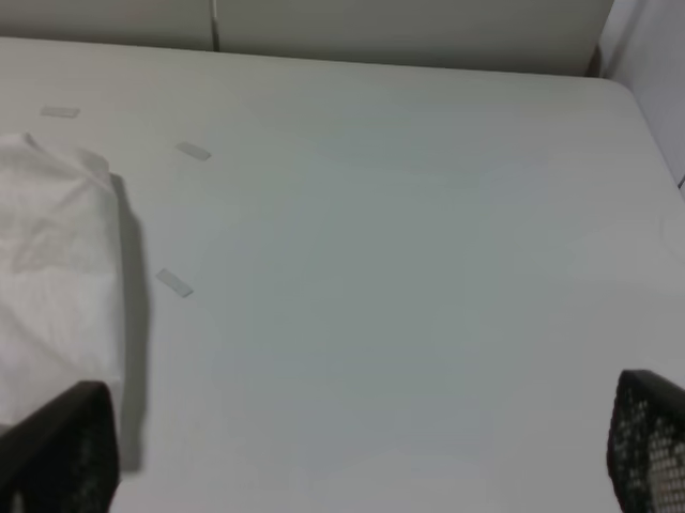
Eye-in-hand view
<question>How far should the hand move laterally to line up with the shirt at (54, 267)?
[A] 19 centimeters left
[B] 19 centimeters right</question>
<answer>A</answer>
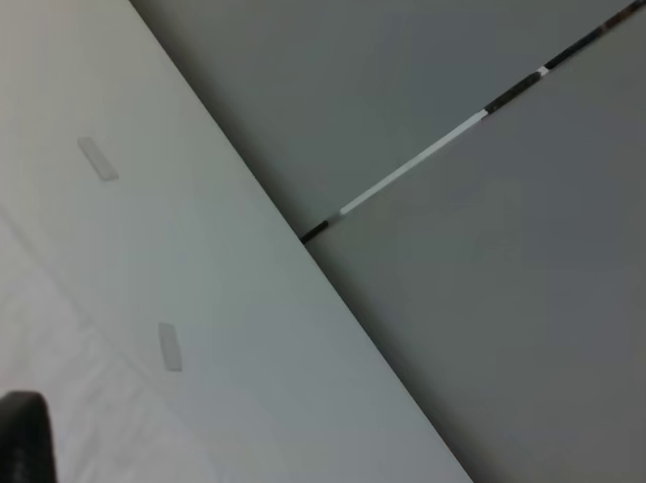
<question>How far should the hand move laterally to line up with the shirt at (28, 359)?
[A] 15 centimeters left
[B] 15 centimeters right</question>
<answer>A</answer>
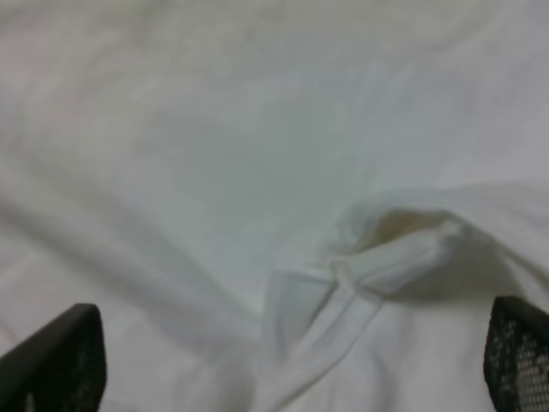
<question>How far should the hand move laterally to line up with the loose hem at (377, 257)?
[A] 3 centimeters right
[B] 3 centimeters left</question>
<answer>A</answer>
